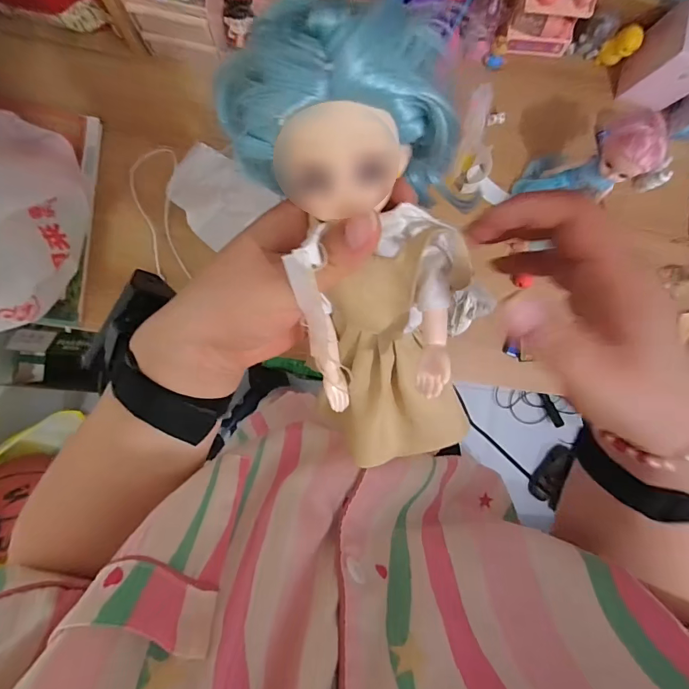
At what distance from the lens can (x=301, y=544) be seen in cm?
23.2

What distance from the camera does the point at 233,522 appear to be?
9.58 inches

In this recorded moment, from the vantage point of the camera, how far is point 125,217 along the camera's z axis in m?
0.628

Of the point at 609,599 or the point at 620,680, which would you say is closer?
the point at 620,680

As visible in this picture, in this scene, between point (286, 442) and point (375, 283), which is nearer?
point (375, 283)

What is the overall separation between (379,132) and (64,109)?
660mm

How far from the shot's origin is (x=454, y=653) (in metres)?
0.205

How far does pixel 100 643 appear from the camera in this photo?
16.5cm

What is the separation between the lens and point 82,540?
0.805 feet

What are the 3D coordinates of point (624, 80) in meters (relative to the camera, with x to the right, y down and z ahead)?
(0.460, -0.434, 0.700)

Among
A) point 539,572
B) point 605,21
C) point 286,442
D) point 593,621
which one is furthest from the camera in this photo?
point 605,21

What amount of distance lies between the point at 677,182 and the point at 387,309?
82.6 cm

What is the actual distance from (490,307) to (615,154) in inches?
10.15

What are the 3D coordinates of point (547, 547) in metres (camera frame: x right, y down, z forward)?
(0.120, 0.120, 0.250)

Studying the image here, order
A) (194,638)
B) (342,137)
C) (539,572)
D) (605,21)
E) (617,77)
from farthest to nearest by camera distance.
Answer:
(617,77) > (605,21) > (539,572) > (194,638) > (342,137)

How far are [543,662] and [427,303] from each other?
0.179m

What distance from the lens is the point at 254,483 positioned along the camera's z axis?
0.888 ft

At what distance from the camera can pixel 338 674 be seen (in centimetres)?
18.5

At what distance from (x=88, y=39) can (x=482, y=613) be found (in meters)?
0.802

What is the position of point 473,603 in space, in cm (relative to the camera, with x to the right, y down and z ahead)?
(7.0, 14.0, 22.8)

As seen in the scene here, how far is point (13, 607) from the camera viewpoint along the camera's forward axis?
0.212m

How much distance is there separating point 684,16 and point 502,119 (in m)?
0.257

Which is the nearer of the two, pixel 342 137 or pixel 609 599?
pixel 342 137
